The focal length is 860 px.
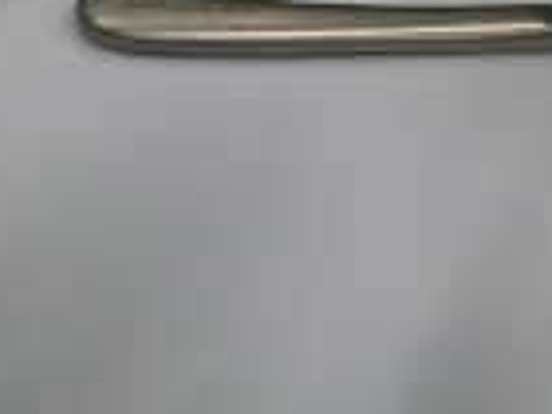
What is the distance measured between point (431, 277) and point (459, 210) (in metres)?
0.018

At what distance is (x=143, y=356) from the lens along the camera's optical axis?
0.150 metres

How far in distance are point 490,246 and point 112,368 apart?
7.7cm

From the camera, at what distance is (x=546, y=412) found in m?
0.154

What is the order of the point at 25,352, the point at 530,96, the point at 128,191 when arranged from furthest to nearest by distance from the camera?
the point at 530,96 > the point at 128,191 > the point at 25,352

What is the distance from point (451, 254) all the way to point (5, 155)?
0.091 meters

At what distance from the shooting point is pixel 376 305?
161 mm

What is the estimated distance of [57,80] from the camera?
0.183 metres

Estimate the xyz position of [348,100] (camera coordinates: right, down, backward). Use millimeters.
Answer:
(16, -24, -189)

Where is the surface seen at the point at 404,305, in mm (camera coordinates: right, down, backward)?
(24, 18, -162)

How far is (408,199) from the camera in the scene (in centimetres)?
17.6

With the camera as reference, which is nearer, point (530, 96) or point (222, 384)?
point (222, 384)

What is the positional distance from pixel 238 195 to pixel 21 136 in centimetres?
4.6

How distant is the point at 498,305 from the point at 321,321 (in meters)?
0.035

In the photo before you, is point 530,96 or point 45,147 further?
point 530,96

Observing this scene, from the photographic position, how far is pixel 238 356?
0.152 m

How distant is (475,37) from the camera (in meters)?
0.199

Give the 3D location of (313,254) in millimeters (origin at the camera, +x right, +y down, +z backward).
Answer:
(7, 9, -166)

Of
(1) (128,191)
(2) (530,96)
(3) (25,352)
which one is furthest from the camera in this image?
(2) (530,96)

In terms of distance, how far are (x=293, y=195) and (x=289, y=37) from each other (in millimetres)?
41

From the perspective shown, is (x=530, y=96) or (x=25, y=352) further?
(x=530, y=96)

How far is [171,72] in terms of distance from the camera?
0.187m

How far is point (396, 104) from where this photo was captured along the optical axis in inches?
7.50
